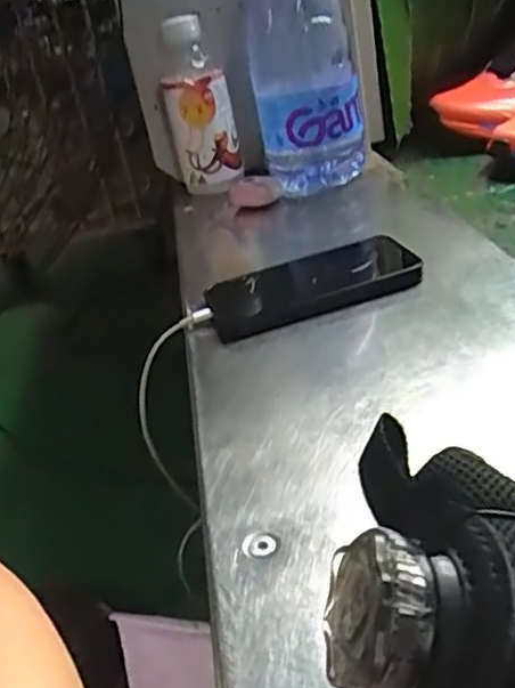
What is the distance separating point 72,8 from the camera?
6.700 feet

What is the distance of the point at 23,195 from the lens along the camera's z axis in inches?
93.59

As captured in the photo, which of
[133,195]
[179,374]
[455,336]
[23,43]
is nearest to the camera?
[455,336]

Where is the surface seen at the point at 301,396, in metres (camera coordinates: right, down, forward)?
(0.024, 0.029, 0.391)

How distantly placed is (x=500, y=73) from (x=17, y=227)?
199.9 cm

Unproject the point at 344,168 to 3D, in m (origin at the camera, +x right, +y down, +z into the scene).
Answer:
(0.088, -0.176, 0.696)

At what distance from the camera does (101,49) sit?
2.079m

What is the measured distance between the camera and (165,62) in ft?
2.366

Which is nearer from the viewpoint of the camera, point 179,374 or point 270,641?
point 270,641

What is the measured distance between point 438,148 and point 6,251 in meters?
2.030

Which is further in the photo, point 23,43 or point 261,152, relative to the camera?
point 23,43

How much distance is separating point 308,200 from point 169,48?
0.215 metres

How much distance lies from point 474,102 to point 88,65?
1.635 m

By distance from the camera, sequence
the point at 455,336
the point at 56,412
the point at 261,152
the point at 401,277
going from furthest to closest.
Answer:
1. the point at 56,412
2. the point at 261,152
3. the point at 401,277
4. the point at 455,336

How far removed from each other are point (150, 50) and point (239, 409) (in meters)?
0.495

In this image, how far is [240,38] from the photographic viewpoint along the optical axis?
686 mm

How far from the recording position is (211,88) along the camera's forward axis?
69.6 centimetres

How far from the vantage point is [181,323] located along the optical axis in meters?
0.482

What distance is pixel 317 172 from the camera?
694 millimetres

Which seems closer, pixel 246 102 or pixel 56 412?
pixel 246 102

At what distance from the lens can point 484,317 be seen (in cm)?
42.3

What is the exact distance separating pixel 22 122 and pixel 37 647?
2206 mm

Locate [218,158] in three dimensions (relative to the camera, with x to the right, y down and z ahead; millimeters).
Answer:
(-42, -196, 731)
